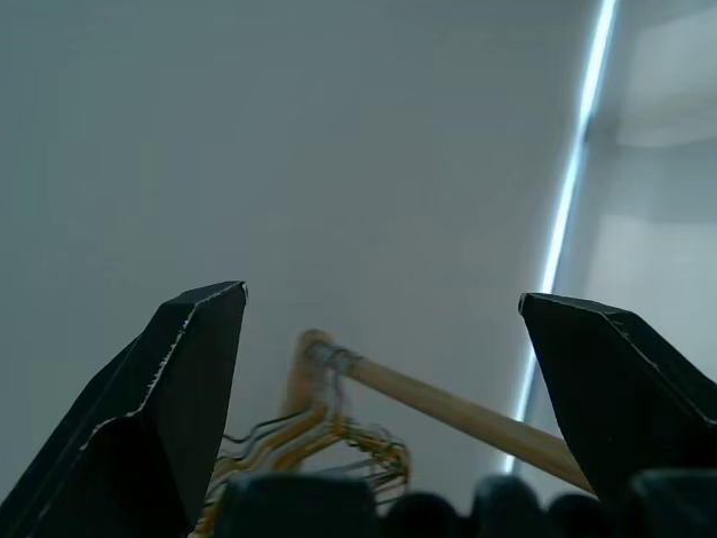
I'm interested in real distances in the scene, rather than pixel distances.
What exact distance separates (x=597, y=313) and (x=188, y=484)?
7.3cm

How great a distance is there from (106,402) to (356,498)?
0.116 feet

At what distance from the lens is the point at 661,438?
6.3cm

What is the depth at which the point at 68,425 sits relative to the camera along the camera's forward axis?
0.188 ft

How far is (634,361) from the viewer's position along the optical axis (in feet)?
0.222

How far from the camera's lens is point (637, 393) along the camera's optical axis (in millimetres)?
67

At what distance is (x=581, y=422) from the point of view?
81 mm

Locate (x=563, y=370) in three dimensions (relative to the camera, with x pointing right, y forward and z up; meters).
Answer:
(0.040, 0.088, -0.020)

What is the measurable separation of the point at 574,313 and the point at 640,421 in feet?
0.077

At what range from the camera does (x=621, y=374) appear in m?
0.070

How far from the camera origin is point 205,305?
0.079 metres

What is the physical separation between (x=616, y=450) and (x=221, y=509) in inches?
2.43

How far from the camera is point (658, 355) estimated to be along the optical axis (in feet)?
0.220

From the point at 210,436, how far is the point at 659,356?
0.074 meters

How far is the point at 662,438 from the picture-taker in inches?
2.48

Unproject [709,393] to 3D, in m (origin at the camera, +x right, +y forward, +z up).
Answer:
(0.048, 0.061, -0.017)

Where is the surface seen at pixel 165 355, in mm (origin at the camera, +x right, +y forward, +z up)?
(-28, 65, -13)
